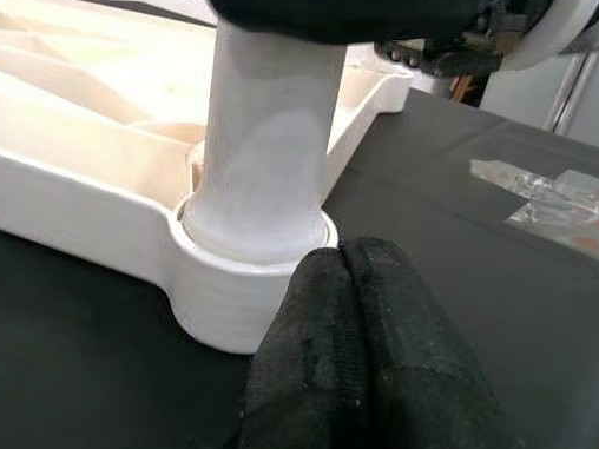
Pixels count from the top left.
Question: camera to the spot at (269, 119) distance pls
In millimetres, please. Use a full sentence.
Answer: The z-distance from the camera to the spot at (269, 119) is 137 mm.

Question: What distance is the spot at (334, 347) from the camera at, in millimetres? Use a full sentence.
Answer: In this image, the depth of the spot at (334, 347) is roughly 63 mm.

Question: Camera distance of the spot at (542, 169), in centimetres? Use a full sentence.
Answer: The spot at (542, 169) is at a depth of 42.6 cm.

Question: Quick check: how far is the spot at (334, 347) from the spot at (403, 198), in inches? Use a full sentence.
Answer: distance from the spot at (334, 347) to the spot at (403, 198) is roughly 11.0 in

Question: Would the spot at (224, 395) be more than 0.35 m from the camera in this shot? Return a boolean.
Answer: False

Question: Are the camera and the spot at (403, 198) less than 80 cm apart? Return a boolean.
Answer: True

